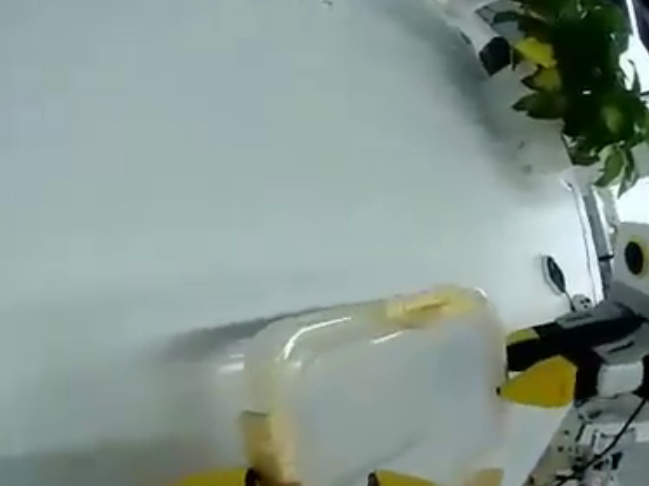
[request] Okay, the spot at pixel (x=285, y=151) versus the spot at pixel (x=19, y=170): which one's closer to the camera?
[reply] spot at pixel (x=19, y=170)
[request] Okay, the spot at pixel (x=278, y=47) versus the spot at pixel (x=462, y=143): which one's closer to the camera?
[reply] spot at pixel (x=278, y=47)
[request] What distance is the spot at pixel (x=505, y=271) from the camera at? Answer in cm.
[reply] 40.7
